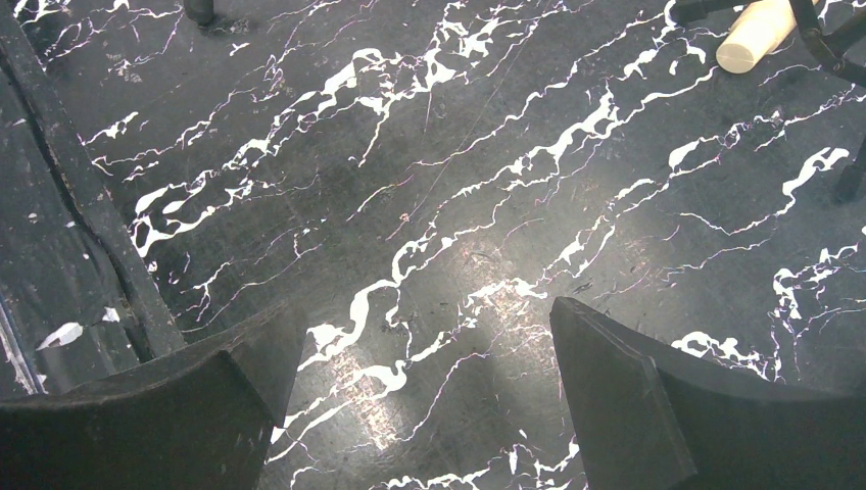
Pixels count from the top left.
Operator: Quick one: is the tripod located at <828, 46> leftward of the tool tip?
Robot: No
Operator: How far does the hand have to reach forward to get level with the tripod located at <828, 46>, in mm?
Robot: 195 millimeters
